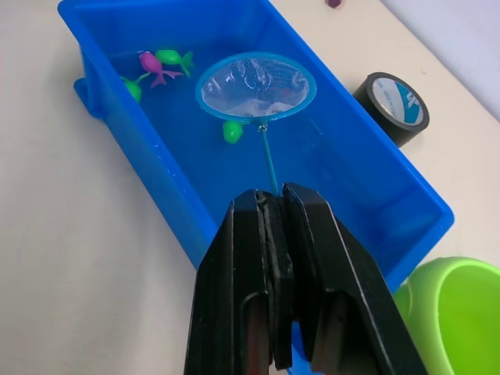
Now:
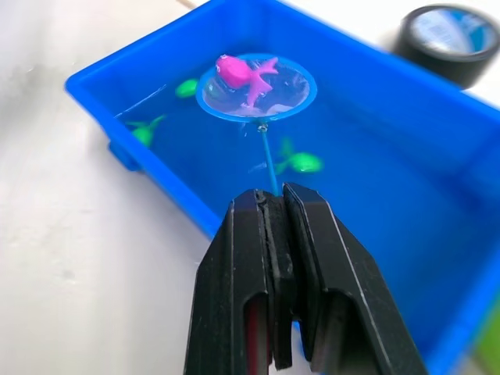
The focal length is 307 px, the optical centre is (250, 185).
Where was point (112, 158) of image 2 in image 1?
[77, 98]
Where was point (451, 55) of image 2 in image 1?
[393, 119]
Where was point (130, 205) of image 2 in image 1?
[84, 151]
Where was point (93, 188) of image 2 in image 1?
[46, 121]
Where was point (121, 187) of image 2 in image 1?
[79, 129]
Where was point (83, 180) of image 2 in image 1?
[36, 109]
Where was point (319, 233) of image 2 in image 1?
on the gripper
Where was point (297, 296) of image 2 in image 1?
on the gripper
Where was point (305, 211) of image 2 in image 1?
on the gripper
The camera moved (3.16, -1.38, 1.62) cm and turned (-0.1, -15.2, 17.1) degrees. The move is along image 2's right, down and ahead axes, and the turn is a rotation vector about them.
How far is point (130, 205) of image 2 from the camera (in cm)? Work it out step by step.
Same point in image 1: (84, 151)
Lens distortion: small
With the camera's turn undone = (84, 151) rotated by (0.1, 15.2, -17.1) degrees = (175, 188)
Parallax in x = 175 − 130 = 45 px
Pixels from centre = 175 − 250 = -75 px
Depth = (focal length × move right − pixels from centre × move ahead) / parallax = (307 × 3.16 − (-75) × 1.62) / 45 = (970.12 − (-121.5)) / 45 = 1091.62 / 45 = 24.3 cm
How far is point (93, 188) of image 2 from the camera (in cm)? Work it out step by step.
Same point in image 1: (46, 121)
Lens distortion: small
With the camera's turn undone = (46, 121) rotated by (0.1, 15.2, -17.1) degrees = (139, 172)
Parallax in x = 139 − 93 = 46 px
Pixels from centre = 139 − 250 = -111 px
Depth = (focal length × move right − pixels from centre × move ahead) / parallax = (307 × 3.16 − (-111) × 1.62) / 46 = (970.12 − (-179.82)) / 46 = 1149.94 / 46 = 25.0 cm
